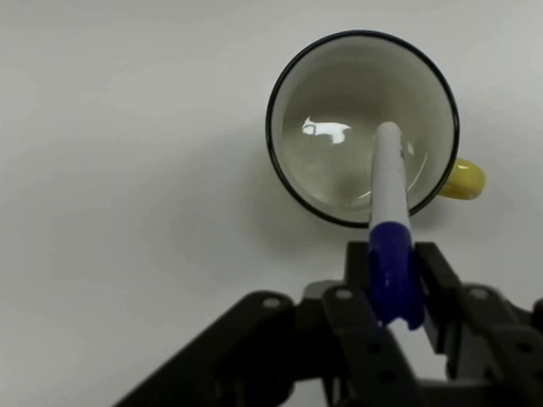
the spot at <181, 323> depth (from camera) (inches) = 13
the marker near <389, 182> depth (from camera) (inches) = 8
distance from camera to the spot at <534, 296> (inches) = 13
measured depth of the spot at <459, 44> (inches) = 13
